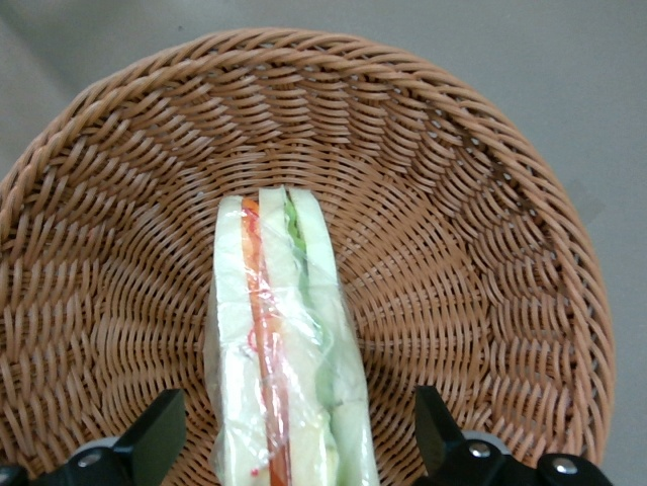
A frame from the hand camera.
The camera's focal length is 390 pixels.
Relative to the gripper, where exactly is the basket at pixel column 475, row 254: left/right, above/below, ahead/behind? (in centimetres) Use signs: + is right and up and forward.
9, 4, 5
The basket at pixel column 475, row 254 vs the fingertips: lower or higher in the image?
higher
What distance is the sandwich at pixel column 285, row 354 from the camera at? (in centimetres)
13
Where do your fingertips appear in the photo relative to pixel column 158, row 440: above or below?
above
